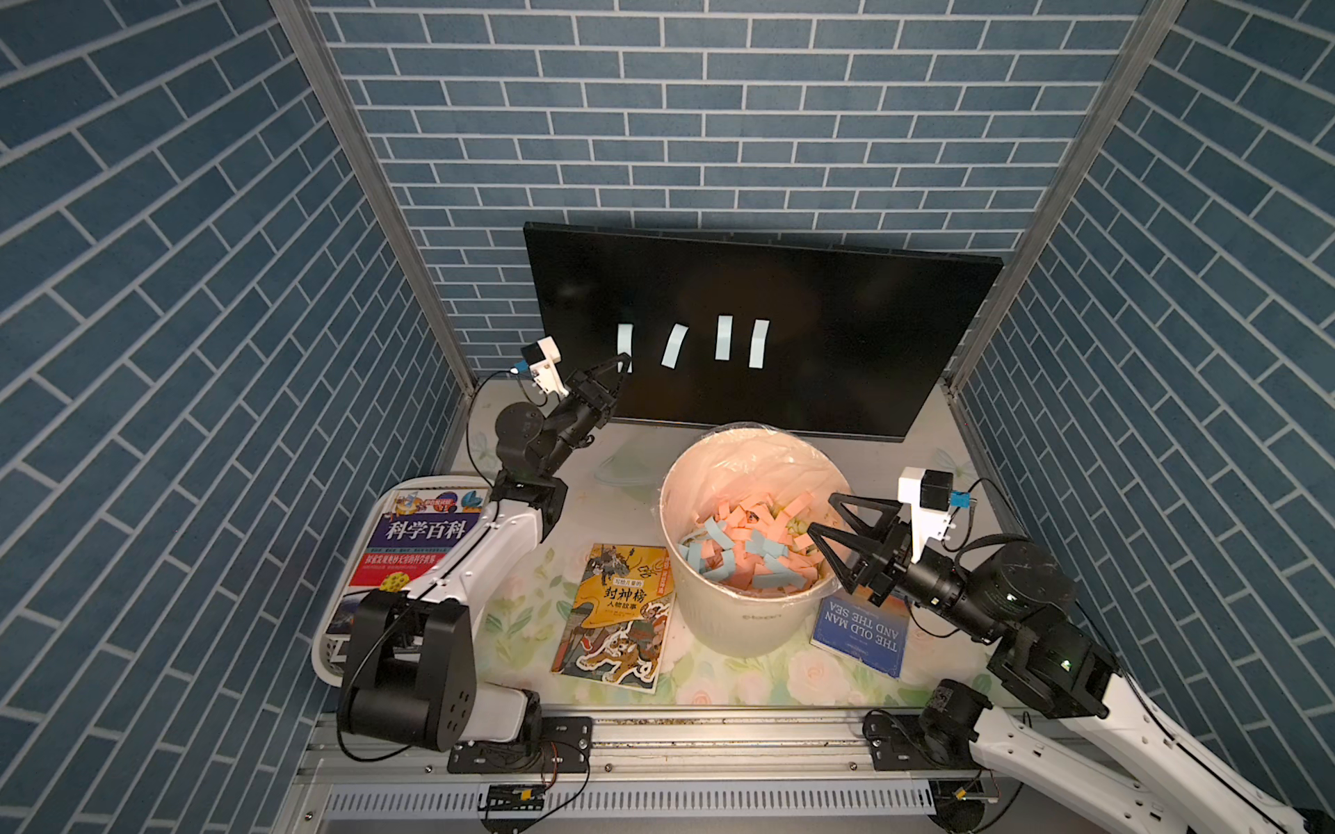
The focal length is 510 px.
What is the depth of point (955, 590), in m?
0.51
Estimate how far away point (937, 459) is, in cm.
110.4
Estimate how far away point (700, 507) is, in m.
0.84
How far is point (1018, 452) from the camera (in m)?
1.05
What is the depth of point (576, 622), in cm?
86.2
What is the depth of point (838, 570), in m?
0.54
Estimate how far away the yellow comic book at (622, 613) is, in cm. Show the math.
Edge pixels: (574, 603), (670, 623)
Actual size ~ 17.4 cm
Size in the image = sqrt((670 - 574)**2 + (623 - 603)**2) = 98 px
Distance from the camera = focal length * actual size / size in the image = 510 * 17.4 / 98 = 90.6 cm
